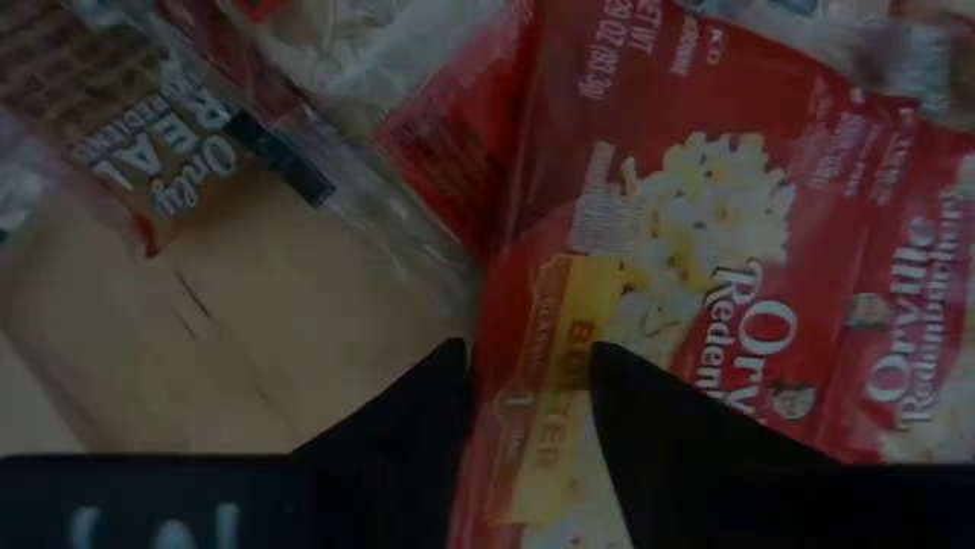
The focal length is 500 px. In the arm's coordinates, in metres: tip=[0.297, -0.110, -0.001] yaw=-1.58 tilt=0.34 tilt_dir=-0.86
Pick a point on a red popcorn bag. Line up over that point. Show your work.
Red popcorn bag: pixel (703, 191)
Where the gripper would land: (536, 365)
Gap right in the picture ≈ 0.031 m
Gap up in the picture ≈ 0.038 m
Picture right, in the arm's axes = (cos(yaw), sin(yaw)) = (cos(-1.58), sin(-1.58)) = (-0.009, -1.000)
Picture up, in the arm's axes = (-sin(yaw), cos(yaw)) = (1.000, -0.009)
Move = gap right · picture right + gap up · picture up = 0.031 · (-0.009, -1.000) + 0.038 · (1.000, -0.009) = (0.038, -0.031) m
Target = tip + move = (0.297, -0.110) + (0.038, -0.031) = (0.335, -0.141) m
Length of the move = √(0.038² + (-0.031)²) = 0.049 m
Lined up to begin with (within 0.02 m)? 0.049 ≥ 0.02, so no
